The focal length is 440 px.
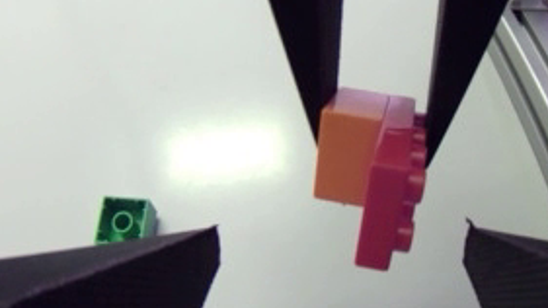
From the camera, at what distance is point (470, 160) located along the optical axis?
28.8 centimetres

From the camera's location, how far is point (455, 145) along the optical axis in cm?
29.5

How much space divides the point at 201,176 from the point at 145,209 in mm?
50

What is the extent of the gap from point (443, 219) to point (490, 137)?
0.260 feet

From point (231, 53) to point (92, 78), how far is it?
11.8 cm

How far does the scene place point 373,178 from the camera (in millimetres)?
105

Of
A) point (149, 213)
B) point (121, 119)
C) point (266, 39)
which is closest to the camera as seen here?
point (149, 213)

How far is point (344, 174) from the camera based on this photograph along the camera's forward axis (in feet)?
0.454

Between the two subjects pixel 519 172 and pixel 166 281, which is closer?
pixel 166 281

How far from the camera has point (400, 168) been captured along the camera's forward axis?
104 mm

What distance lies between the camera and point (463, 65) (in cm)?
11.8

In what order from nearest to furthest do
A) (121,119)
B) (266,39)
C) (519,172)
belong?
1. (519,172)
2. (121,119)
3. (266,39)

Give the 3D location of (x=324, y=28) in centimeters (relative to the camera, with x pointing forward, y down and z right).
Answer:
(13.1, -3.8, 1.5)

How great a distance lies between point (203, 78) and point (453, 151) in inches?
7.59

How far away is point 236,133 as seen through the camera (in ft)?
1.010

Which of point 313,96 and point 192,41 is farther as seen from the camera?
point 192,41

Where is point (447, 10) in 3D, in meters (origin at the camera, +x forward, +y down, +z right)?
(0.111, -0.040, 0.047)

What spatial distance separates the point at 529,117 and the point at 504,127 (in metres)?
0.021

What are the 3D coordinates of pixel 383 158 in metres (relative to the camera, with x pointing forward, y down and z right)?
(0.107, 0.001, 0.027)

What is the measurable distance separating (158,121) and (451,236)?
0.711 ft

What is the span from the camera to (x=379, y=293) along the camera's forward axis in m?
0.247

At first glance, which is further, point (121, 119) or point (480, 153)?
point (121, 119)

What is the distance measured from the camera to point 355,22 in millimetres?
361
